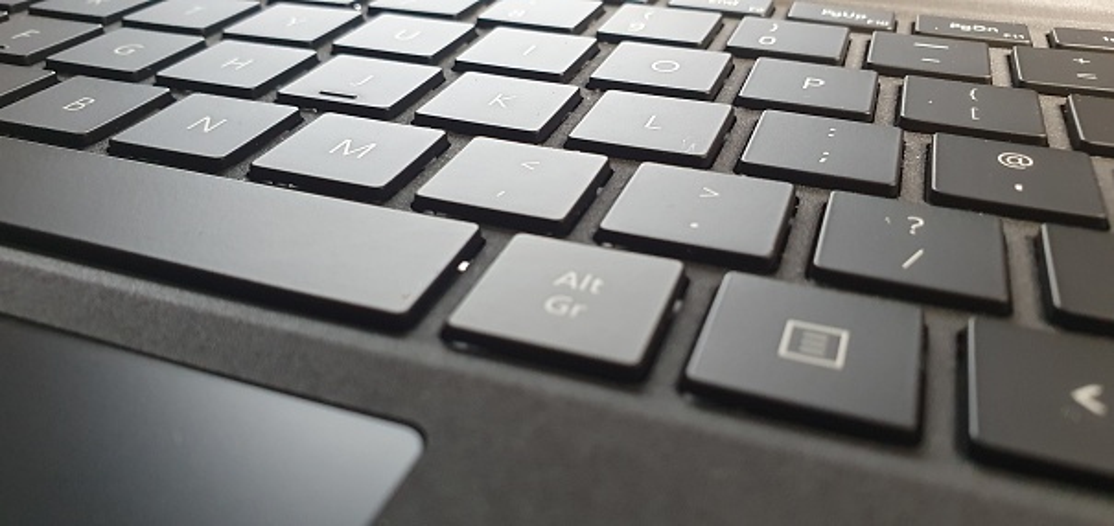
Prompt: longest dimension the black key at (812, 355)
Response: about 0.015 m

Prompt: At what distance from the camera does the black key at (812, 355) appear?
Response: about 0.090 m

Prompt: How long is the keyboard key at (571, 306) in actual size?
Response: about 0.015 m

